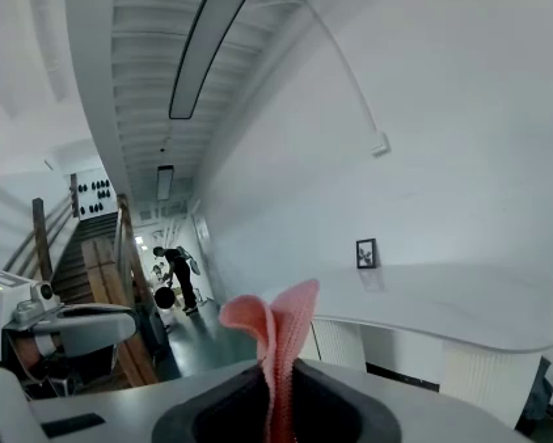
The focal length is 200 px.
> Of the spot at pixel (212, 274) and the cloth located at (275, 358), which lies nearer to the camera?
the cloth located at (275, 358)
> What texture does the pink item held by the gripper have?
A woven, waffle-like texture
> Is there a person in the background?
Yes, a person in dark clothes is in the background.
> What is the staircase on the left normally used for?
It is used for walking up and down between floors.
